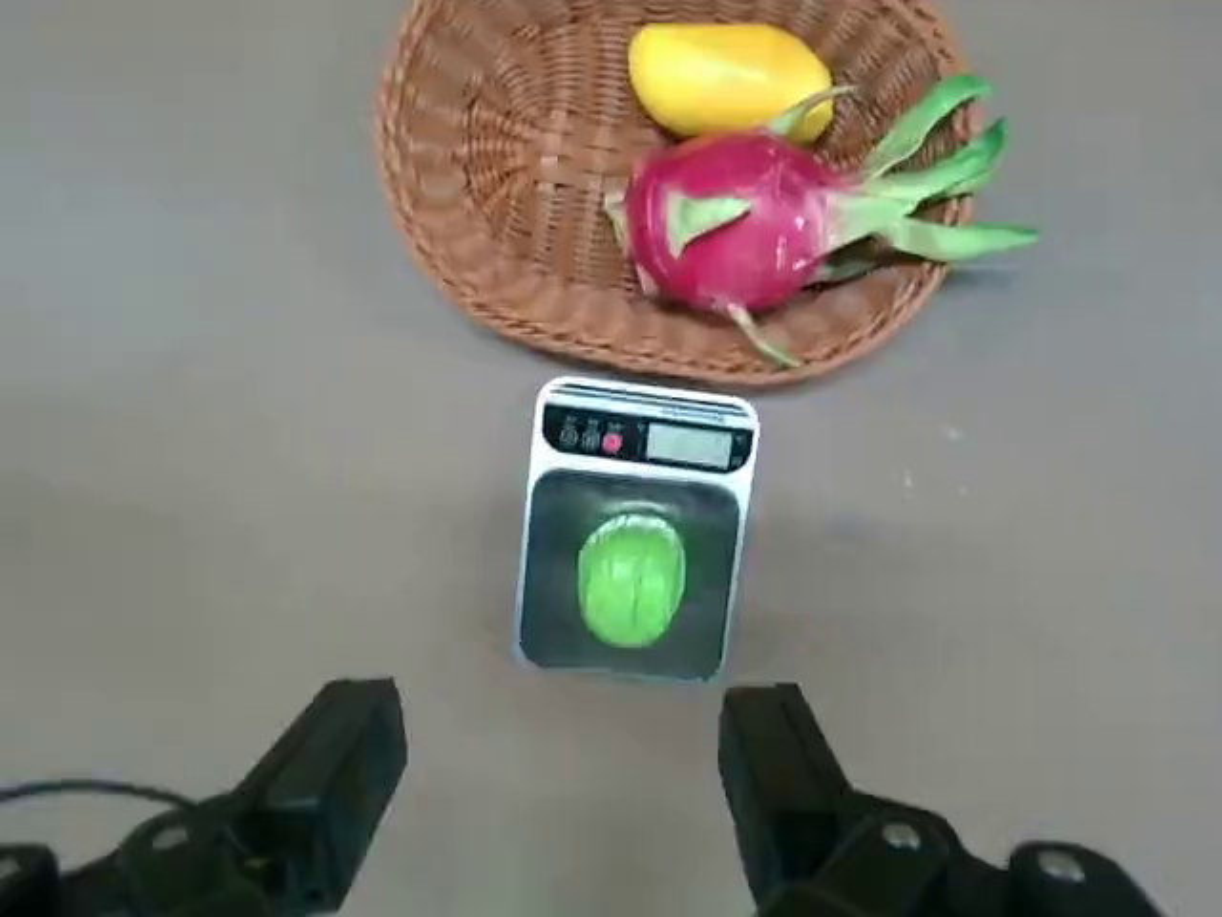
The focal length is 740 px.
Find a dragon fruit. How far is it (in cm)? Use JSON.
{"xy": [732, 220], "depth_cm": 36.6}
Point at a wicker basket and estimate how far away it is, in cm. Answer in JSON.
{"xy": [510, 115], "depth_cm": 47.5}
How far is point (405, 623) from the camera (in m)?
0.536
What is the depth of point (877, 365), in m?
0.490
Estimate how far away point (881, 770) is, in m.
0.531
